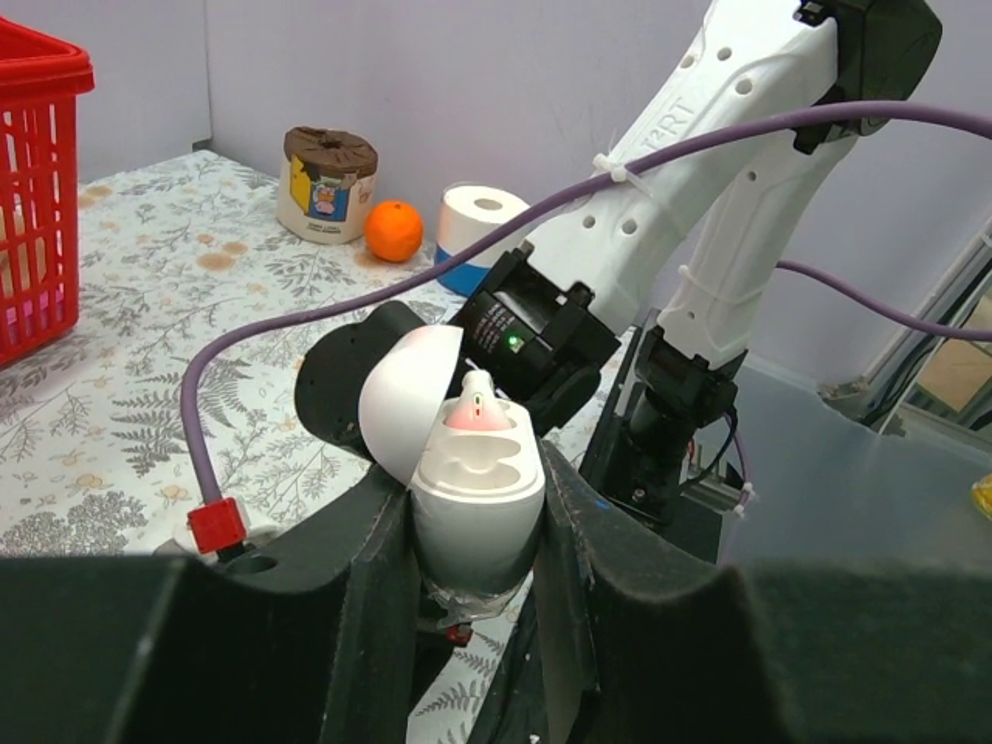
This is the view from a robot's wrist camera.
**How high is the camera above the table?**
39.1 centimeters

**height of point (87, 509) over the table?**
0.0 centimeters

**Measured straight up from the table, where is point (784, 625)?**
36.4 centimeters

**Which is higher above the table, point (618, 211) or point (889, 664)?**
Point (889, 664)

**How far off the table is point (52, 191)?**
14.6 centimeters

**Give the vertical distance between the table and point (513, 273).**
23.8 centimeters

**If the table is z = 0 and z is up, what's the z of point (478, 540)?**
30.4 centimeters

